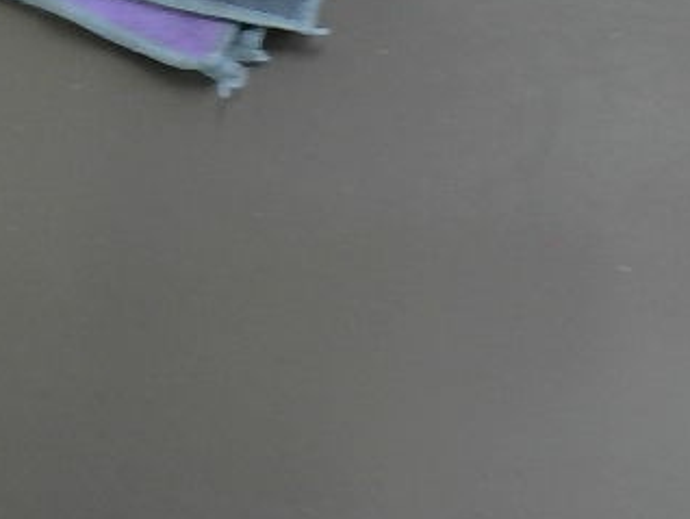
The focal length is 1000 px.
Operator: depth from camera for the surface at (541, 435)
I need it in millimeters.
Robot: 328 mm
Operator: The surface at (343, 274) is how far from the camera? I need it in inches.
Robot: 13.5 in
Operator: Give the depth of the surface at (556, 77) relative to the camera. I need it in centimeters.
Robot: 35.5 cm
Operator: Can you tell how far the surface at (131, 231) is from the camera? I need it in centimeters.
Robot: 35.1 cm
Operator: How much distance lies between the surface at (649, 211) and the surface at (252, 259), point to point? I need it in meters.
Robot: 0.138 m
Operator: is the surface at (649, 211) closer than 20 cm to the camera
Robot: no
